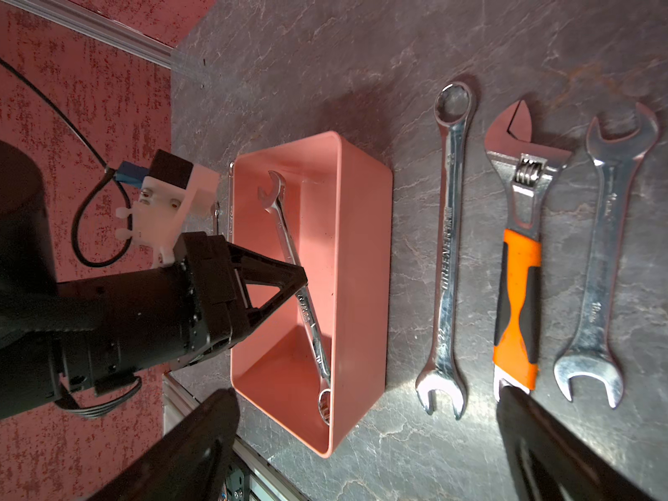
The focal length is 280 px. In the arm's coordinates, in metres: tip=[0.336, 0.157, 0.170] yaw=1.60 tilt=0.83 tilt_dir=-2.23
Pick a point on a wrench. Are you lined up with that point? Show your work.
Wrench: at (312, 330)
Where the gripper would land if lowered vertically: (494, 323)
Offset right in the image ≈ -0.146 m
Offset up in the image ≈ -0.020 m
Image right, in the arm's axes = (cos(yaw), sin(yaw)) = (cos(1.60), sin(1.60)) = (-0.029, 1.000)
Image up, in the arm's axes = (-sin(yaw), cos(yaw)) = (-1.000, -0.029)
Move = offset right * image right + offset up * image up = -0.146 * (-0.029, 1.000) + (-0.020) * (-1.000, -0.029) = (0.024, -0.145) m
Target = tip + move = (0.336, 0.157) + (0.024, -0.145) = (0.360, 0.012) m
Length of the move = sqrt(0.024^2 + (-0.145)^2) = 0.147 m
Lined up (within 0.02 m)? 0.147 >= 0.02, so no
